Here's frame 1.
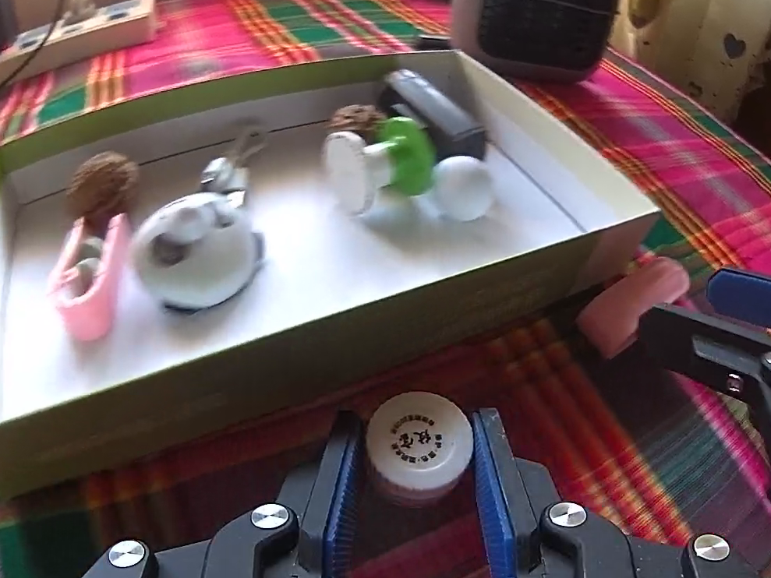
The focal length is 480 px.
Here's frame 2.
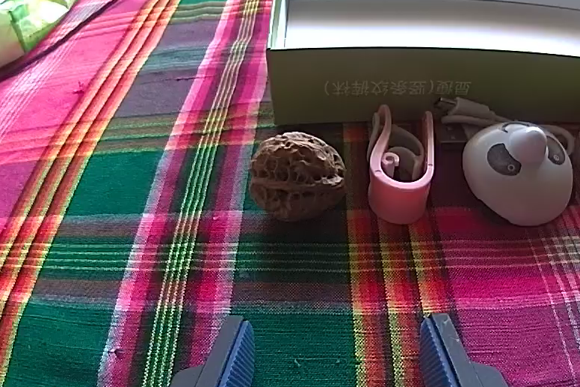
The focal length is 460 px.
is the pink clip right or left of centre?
right
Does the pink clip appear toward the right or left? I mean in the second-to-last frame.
left
